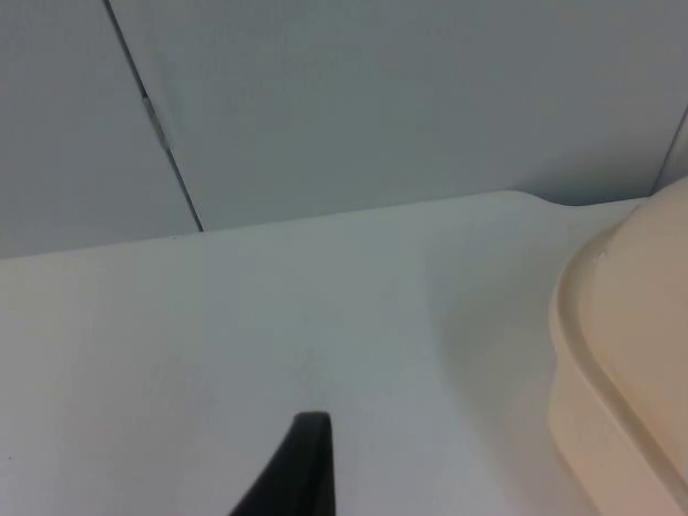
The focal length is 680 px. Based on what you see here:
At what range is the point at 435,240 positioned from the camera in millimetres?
556

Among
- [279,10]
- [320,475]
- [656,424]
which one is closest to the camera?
[320,475]

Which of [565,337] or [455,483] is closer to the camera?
[565,337]

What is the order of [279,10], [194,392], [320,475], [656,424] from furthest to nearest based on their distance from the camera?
[194,392]
[279,10]
[656,424]
[320,475]

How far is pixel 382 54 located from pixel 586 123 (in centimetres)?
18.1

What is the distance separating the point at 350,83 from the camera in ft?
1.560

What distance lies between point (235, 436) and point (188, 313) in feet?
0.372

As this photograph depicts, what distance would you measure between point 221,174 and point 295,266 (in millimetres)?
93

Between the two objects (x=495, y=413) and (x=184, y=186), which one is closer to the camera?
(x=495, y=413)

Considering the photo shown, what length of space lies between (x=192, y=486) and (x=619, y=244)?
30.2cm

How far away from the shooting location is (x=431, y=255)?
1.797 feet

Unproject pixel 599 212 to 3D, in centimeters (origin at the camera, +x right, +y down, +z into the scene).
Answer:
(21.1, -3.8, 56.3)

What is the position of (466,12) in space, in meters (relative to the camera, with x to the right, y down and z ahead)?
(0.079, -0.157, 0.441)

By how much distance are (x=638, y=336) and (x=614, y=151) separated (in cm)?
29.3

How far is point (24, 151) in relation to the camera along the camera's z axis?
1.611ft

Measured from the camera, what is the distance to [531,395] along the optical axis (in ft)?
1.528

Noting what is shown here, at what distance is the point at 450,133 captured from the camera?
52.4 cm

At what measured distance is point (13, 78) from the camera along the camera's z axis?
442 mm

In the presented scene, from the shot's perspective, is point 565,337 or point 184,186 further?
point 184,186

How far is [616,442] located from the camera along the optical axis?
33.4cm

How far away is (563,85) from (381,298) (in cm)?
20.6

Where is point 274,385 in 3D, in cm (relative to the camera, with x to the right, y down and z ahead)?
(-5.0, 9.1, 48.4)

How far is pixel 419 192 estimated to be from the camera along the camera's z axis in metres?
0.575
